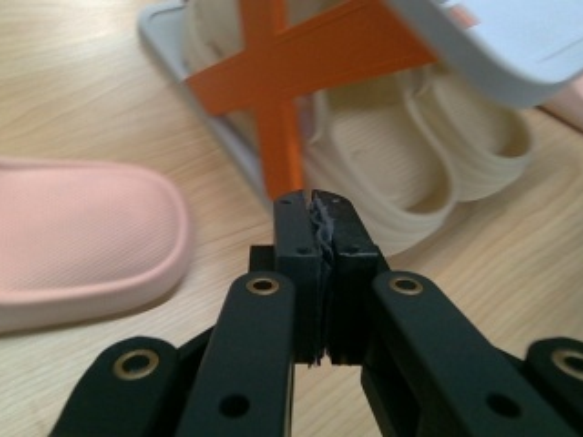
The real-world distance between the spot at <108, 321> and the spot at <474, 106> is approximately 0.305 m.
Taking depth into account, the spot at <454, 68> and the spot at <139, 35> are 0.269 m apart.
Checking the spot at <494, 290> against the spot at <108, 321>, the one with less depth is the spot at <108, 321>.
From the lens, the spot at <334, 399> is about 0.230 m away.
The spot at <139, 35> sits 0.311 m from the camera.
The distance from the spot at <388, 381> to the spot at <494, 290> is 0.268 m.
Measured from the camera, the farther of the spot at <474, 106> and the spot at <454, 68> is the spot at <474, 106>.
